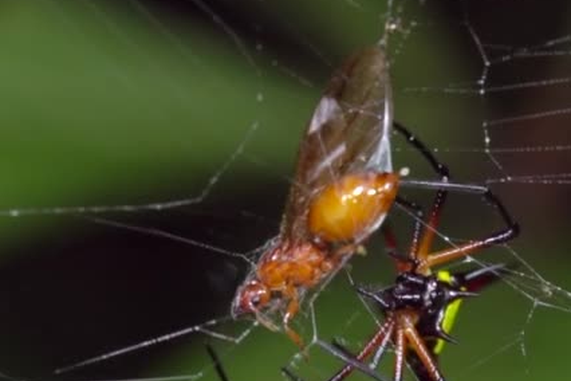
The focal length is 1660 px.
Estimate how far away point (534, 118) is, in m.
0.089
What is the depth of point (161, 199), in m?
0.089
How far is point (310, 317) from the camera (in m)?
0.080
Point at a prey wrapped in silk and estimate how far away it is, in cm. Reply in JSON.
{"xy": [329, 193], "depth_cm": 7.0}
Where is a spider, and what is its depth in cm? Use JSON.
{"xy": [406, 310], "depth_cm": 8.0}
